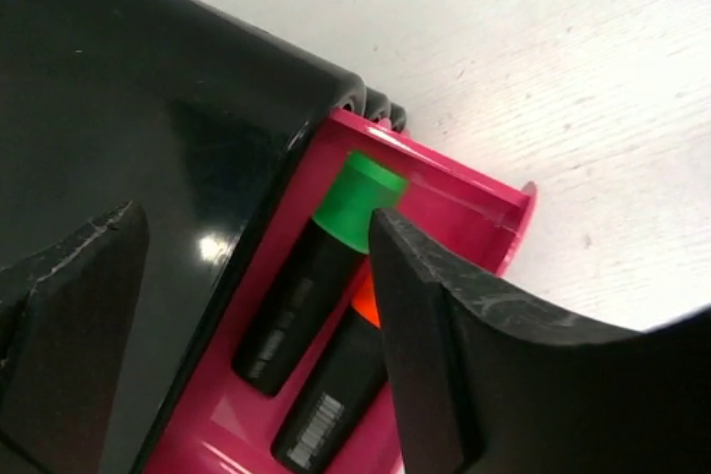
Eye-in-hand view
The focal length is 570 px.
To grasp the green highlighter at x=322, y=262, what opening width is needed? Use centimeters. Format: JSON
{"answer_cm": 2.7}

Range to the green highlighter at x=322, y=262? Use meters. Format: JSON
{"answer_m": 0.221}

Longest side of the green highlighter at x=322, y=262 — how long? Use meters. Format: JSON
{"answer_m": 0.104}

